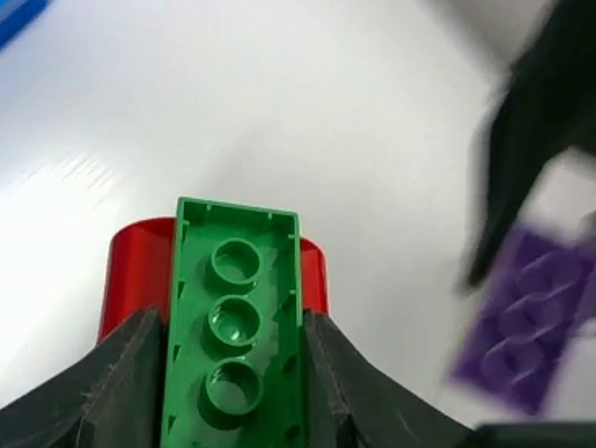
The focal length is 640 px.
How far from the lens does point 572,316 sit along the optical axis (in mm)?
208

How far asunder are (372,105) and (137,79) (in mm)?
216

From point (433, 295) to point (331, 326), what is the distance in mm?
421

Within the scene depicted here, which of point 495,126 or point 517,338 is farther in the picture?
point 495,126

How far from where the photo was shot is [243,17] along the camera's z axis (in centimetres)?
51.2

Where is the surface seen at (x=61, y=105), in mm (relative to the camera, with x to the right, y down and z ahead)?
(-151, -76, 401)

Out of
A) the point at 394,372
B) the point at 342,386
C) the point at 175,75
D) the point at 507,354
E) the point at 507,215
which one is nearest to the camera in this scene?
the point at 342,386

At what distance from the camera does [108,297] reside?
16.3 centimetres

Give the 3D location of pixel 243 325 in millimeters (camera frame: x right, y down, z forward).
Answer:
(-13, 23, 146)

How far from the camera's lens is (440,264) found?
554 millimetres

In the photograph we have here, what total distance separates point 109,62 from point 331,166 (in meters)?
0.19

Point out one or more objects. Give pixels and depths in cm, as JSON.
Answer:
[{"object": "purple brick", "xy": [538, 318], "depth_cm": 20.8}, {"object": "green brick", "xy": [232, 339], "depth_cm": 14.4}, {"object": "red brick", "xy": [131, 282], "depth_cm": 16.1}]

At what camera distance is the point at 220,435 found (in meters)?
0.13

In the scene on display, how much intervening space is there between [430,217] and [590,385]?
23.5 cm

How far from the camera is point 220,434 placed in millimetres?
131

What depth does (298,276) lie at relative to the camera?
0.15 metres

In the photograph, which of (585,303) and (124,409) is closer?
(124,409)

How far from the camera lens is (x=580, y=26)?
8.12 inches
